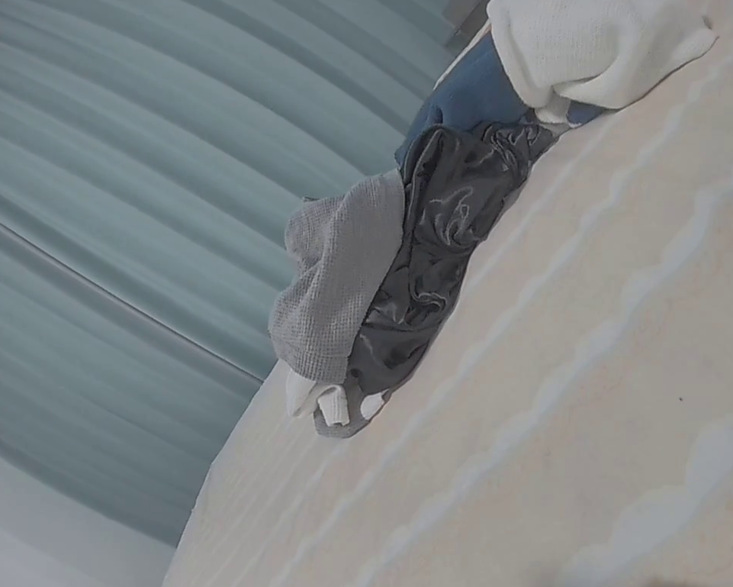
<question>Find the distance between point (69, 431) and the camera.</question>
<answer>1.90 meters</answer>
<question>Checking: how far is point (204, 404) from my camera right now?</question>
<answer>1.84 meters</answer>
<question>Tell me which of point (448, 352) and point (49, 540) sits nearer to the lens.</question>
<answer>Point (448, 352)</answer>
<question>Figure out the depth difference between point (124, 483) and the closer point (314, 179)</question>
<answer>0.51 meters</answer>
<question>So how far away from us is point (154, 162) in this picture?</question>
<answer>1.49 meters</answer>
